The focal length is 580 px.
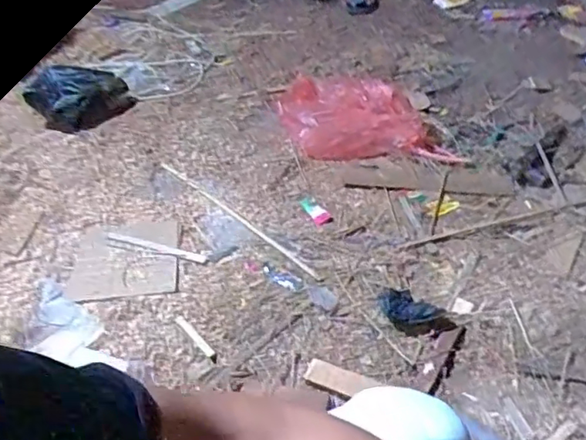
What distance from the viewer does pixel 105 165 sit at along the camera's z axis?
1301 millimetres

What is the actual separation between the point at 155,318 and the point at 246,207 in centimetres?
30.9

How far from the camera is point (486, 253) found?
3.633 feet

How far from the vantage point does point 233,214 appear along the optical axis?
1.21 m

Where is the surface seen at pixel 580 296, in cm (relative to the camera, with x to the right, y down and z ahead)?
(50.8, 13.4, 103.0)

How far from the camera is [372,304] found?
1043 millimetres

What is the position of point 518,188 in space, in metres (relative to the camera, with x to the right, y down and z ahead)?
(0.469, -0.065, 1.213)

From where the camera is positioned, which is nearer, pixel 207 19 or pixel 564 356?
pixel 564 356

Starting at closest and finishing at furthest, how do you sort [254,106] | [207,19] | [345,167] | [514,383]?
[514,383], [345,167], [254,106], [207,19]

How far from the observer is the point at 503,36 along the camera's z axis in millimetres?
1665

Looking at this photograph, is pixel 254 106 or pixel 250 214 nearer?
pixel 250 214

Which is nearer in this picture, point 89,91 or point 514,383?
point 514,383

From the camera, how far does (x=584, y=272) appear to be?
1066 millimetres

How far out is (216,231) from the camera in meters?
1.18

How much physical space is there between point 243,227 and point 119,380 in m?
0.84

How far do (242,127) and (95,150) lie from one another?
33.9 cm

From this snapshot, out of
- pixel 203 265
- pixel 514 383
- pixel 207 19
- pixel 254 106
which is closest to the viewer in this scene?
pixel 514 383

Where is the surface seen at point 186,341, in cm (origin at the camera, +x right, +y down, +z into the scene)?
(-18.5, 21.2, 102.0)

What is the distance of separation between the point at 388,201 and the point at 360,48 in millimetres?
503

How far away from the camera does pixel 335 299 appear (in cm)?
106.7

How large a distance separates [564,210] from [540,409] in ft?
1.50

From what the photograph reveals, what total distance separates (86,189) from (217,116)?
1.164 ft

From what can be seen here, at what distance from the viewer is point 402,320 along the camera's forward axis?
3.325 ft
